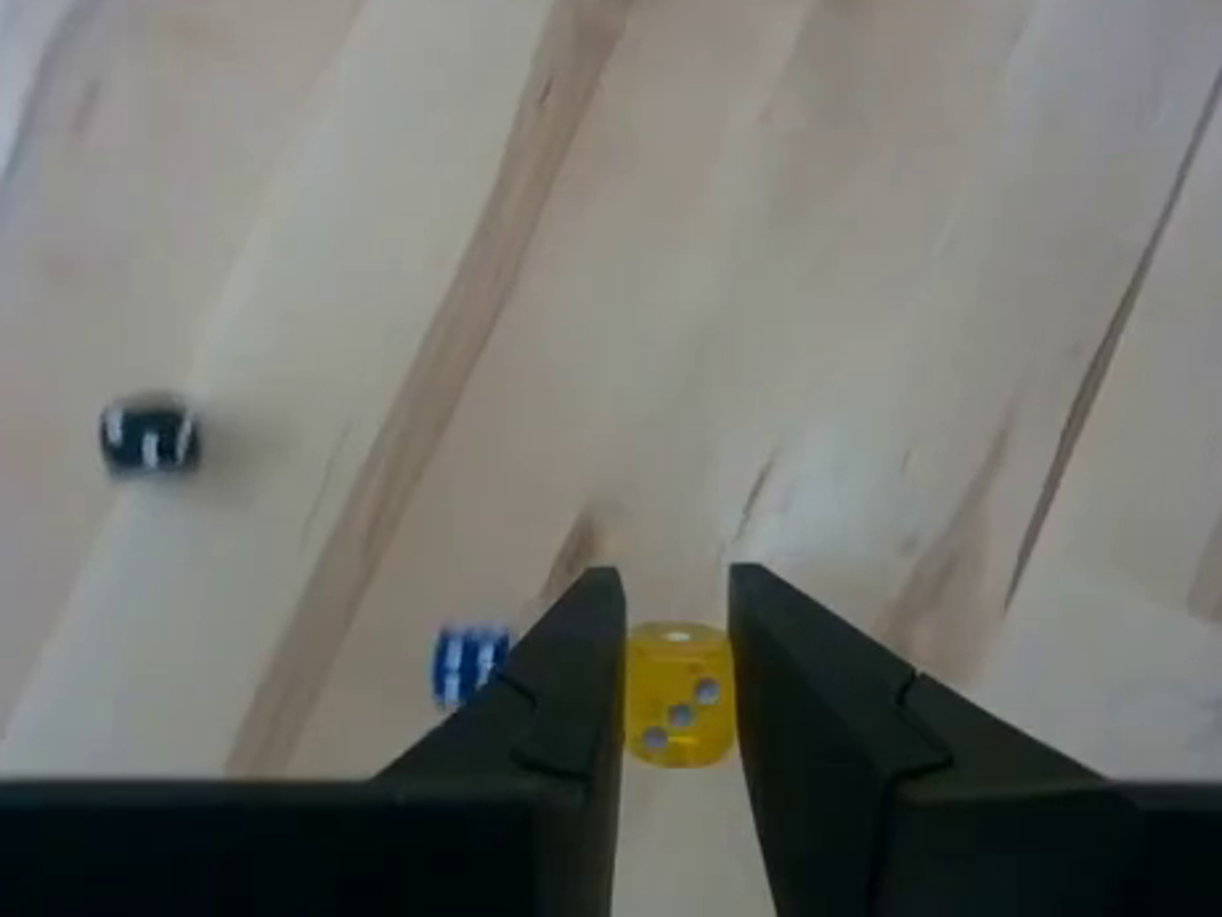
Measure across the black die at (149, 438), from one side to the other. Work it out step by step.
Physical size: about 1.5 cm
Opposite edges: (149, 398), (149, 473)
Apparent size = 473 - 398 = 75 px
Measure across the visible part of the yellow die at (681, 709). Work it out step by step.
Physical size: about 1.7 cm
Opposite edges: (681, 624), (681, 767)
Apparent size = 767 - 624 = 143 px
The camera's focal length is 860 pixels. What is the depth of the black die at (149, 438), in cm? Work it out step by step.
Distance from the camera = focal length * physical size / apparent size = 860 * 1.5 / 75 = 17.2 cm
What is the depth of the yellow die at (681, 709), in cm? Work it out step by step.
Distance from the camera = focal length * physical size / apparent size = 860 * 1.7 / 143 = 10.2 cm
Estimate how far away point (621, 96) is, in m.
0.182
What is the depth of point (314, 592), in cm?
17.5
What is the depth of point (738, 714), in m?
0.095
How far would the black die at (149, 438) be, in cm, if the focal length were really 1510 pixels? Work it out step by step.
Distance from the camera = focal length * physical size / apparent size = 1510 * 1.5 / 75 = 30.2 cm
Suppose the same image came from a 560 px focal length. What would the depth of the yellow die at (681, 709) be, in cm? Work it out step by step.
Distance from the camera = focal length * physical size / apparent size = 560 * 1.7 / 143 = 6.7 cm
